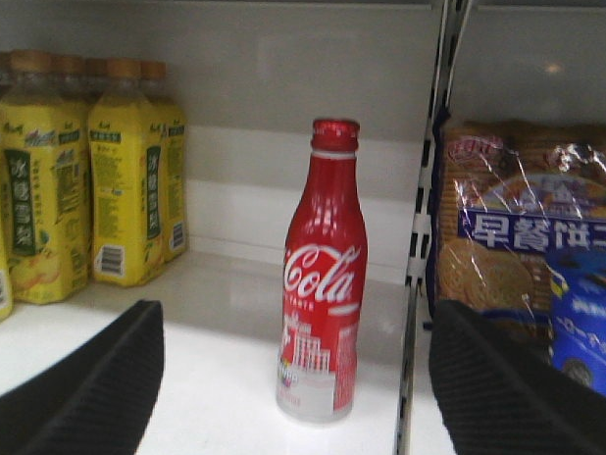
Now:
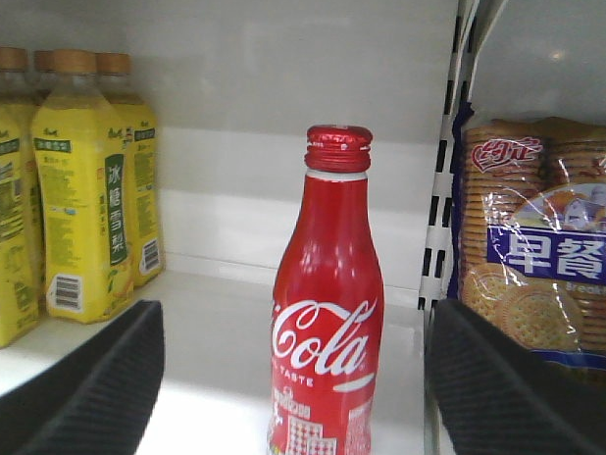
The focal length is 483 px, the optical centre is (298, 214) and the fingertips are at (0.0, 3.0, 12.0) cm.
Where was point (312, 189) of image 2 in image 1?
[315, 165]
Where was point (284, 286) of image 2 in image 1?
[294, 236]
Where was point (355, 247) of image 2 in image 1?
[345, 208]
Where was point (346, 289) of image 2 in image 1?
[339, 237]
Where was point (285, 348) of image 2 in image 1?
[294, 282]
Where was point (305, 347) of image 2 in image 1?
[308, 280]
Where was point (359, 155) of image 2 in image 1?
[350, 140]
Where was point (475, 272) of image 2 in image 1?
[448, 246]
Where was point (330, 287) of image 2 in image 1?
[327, 235]
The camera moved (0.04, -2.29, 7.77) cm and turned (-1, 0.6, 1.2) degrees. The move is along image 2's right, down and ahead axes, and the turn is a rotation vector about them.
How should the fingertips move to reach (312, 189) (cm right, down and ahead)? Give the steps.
In image 1: (315, 165)
Lens distortion: small
Without the rotation = (315, 165) rotated by (1, -0.6, -1.2) degrees = (309, 156)
Shift in y = 156 - 189 = -33 px
Pixels from centre = 156 - 214 = -58 px
Depth = (focal length × move down - pixels from centre × move ahead) / shift = (483 × (-2.29) - (-58) × 7.77) / (-33) = (-1106.07 - (-450.66)) / (-33) = -655.41 / (-33) = 19.9 cm
Right of the camera = (x - centre x) × depth / focal length = (312 - 298) × 19.9 / 483 = 0.6 cm
Down from the camera = (y - centre y) × depth / focal length = (189 - 214) × 19.9 / 483 = -1.0 cm
From the fingertips = (right, down, depth) - fingertips = (0.6, -1.0, 19.9) - (0.0, 3.0, 12.0) = (0.6, -4.0, 7.9) cm
Between the fingers? no
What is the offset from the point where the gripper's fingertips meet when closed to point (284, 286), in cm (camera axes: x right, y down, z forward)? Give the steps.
In image 1: (294, 236)
Lens distortion: small
Without the rotation = (294, 236) rotated by (1, -0.6, -1.2) degrees = (289, 228)
Shift in y = 228 - 286 = -58 px
Pixels from centre = 228 - 214 = 14 px
Depth = (focal length × move down - pixels from centre × move ahead) / shift = (483 × (-2.29) - 14 × 7.77) / (-58) = (-1106.07 - 108.78) / (-58) = -1214.85 / (-58) = 20.9 cm
Right of the camera = (x - centre x) × depth / focal length = (284 - 298) × 20.9 / 483 = -0.6 cm
Down from the camera = (y - centre y) × depth / focal length = (286 - 214) × 20.9 / 483 = 3.1 cm
From the fingertips = (right, down, depth) - fingertips = (-0.6, 3.1, 20.9) - (0.0, 3.0, 12.0) = (-0.6, 0.1, 8.9) cm
Between the fingers? no
